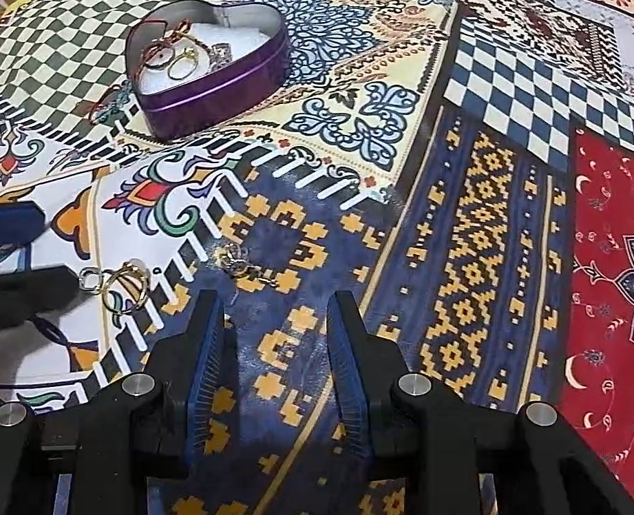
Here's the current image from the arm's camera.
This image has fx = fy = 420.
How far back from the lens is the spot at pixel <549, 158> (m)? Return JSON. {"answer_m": 0.204}
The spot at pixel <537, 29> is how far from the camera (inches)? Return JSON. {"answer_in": 12.5}
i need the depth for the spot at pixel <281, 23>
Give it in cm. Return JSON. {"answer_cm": 21.3}
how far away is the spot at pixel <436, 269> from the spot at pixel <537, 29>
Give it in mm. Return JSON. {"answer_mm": 312}
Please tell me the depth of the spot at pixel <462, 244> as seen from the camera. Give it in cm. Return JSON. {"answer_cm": 16.4}
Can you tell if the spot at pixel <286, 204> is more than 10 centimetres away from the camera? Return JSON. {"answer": true}
